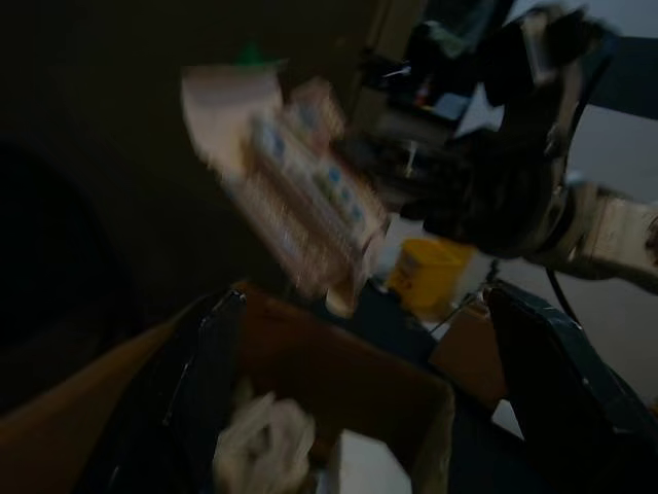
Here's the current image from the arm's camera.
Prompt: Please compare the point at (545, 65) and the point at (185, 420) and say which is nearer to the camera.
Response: the point at (185, 420)

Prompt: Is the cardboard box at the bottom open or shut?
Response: The cardboard box is open.

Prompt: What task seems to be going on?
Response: Robotic bin picking

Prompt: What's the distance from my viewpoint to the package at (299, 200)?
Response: 207 mm

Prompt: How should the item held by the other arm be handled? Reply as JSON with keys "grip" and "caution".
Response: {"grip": "gentle but secure", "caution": "avoid crushing or tearing the packaging"}

